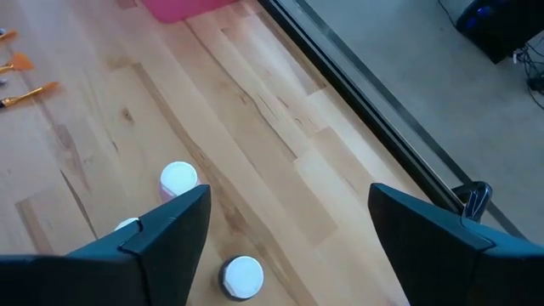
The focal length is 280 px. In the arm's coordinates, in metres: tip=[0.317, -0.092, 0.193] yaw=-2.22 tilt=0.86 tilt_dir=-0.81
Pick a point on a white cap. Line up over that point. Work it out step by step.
White cap: at (178, 175)
Going straight down, the gripper lands at: (243, 258)
Offset right in the image: about -0.062 m
Offset up in the image: about 0.046 m
Image right, in the arm's axes = (cos(yaw), sin(yaw)) = (cos(-2.22), sin(-2.22)) = (-0.605, -0.797)
Image up, in the arm's axes = (-sin(yaw), cos(yaw)) = (0.797, -0.605)
Move = offset right * image right + offset up * image up = -0.062 * (-0.605, -0.797) + 0.046 * (0.797, -0.605) = (0.074, 0.022) m
Target = tip + move = (0.317, -0.092) + (0.074, 0.022) = (0.391, -0.070) m
Length of the move = sqrt(0.074^2 + 0.022^2) = 0.077 m
Lined up to begin with (within 0.02 m)? 0.077 >= 0.02, so no
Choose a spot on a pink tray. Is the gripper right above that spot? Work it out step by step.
Pink tray: at (174, 14)
Going straight down, the gripper lands at: (243, 258)
Offset right in the image: about -0.120 m
Offset up in the image: about 0.330 m
Image right, in the arm's axes = (cos(yaw), sin(yaw)) = (cos(-2.22), sin(-2.22)) = (-0.605, -0.797)
Image up, in the arm's axes = (-sin(yaw), cos(yaw)) = (0.797, -0.605)
Move = offset right * image right + offset up * image up = -0.120 * (-0.605, -0.797) + 0.330 * (0.797, -0.605) = (0.336, -0.104) m
Target = tip + move = (0.317, -0.092) + (0.336, -0.104) = (0.653, -0.196) m
Length of the move = sqrt(0.336^2 + (-0.104)^2) = 0.352 m
Lined up (within 0.02 m)? 0.352 >= 0.02, so no
